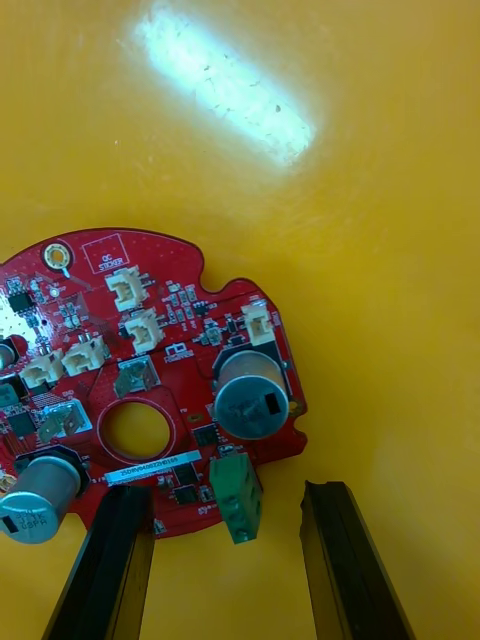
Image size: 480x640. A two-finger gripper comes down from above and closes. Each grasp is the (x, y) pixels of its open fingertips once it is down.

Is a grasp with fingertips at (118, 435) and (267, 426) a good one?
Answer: No

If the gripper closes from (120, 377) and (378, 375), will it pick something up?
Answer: Yes

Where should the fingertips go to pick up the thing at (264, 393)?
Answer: [[169, 368], [328, 361]]

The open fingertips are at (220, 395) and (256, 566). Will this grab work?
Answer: No

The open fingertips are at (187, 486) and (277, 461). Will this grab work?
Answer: Yes

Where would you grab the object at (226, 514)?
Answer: [[184, 506], [296, 464]]

